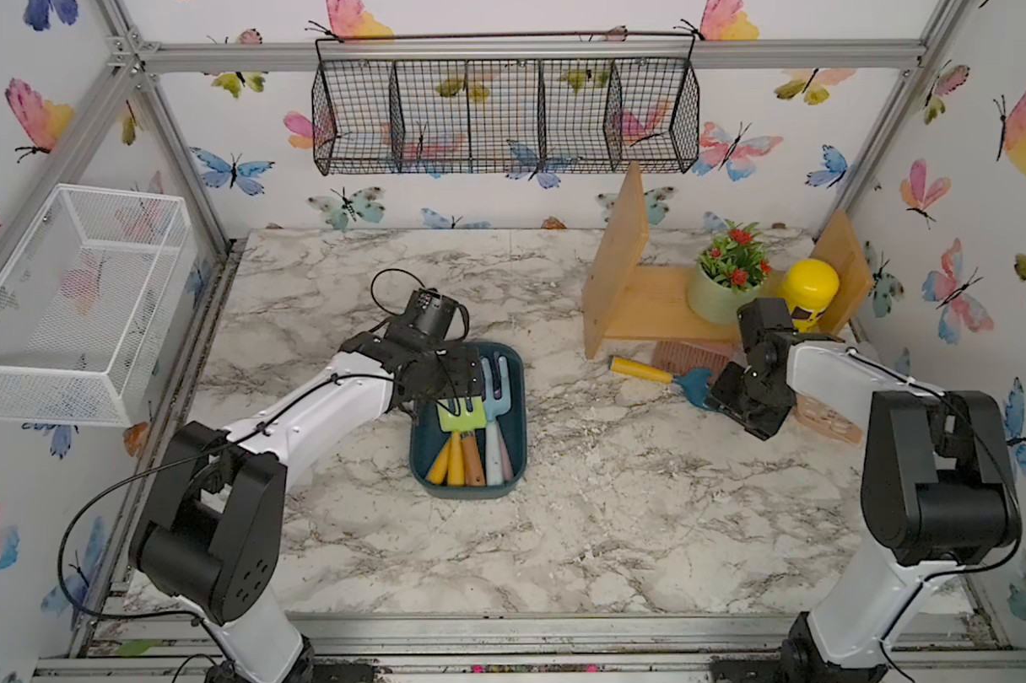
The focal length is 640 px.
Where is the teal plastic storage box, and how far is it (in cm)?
(427, 436), 95.8 cm
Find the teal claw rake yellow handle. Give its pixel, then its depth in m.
(456, 446), 0.921 m
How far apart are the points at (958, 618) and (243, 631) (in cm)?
87.4
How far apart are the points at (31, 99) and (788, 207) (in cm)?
122.4
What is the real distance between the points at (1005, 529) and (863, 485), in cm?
9.7
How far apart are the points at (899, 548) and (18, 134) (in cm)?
102.8
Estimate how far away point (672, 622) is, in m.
0.82
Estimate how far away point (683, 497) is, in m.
0.91
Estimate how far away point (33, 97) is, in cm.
79.3
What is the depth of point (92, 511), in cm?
43.3
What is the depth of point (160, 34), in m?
0.95
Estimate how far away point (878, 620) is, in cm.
58.1
